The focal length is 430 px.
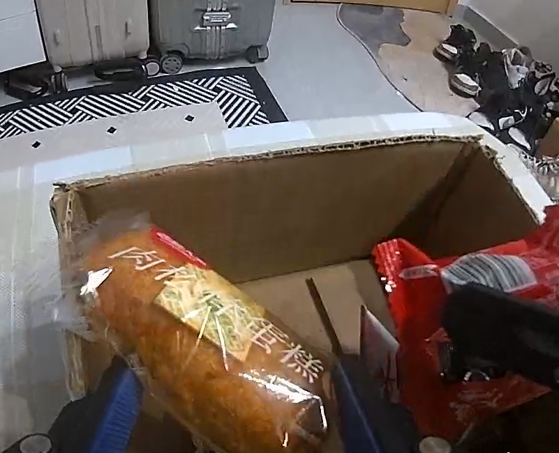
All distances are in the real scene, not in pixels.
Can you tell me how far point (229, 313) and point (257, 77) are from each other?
1.435 m

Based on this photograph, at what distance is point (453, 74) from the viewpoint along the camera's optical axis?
1.774 metres

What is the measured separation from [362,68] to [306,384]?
1.681 metres

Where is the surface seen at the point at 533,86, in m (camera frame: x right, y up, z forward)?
(1.245, 0.691, 1.744)

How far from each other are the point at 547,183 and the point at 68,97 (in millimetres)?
1667

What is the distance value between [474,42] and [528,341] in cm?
239.7

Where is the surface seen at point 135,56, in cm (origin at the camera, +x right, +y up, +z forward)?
(-47.7, 58.9, 132.1)

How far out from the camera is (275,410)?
10.9 cm

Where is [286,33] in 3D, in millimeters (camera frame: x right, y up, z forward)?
(44, 843, 1734)

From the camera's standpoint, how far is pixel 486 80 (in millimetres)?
1745

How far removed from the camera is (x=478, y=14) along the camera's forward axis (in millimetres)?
2368

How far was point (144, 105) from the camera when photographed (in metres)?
1.250

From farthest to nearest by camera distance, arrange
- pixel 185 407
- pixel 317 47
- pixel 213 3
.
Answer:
1. pixel 317 47
2. pixel 213 3
3. pixel 185 407

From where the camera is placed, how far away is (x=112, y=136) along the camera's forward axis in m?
1.137

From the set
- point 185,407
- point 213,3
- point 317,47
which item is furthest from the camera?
point 317,47

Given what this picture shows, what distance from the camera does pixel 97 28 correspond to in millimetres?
1174

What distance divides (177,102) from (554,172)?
1.327m

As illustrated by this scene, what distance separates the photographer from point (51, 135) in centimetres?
111.0

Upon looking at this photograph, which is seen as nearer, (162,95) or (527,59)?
(162,95)

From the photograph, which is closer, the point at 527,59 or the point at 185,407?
the point at 185,407

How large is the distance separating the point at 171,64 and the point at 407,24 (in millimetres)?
1428

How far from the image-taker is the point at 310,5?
6.615 ft
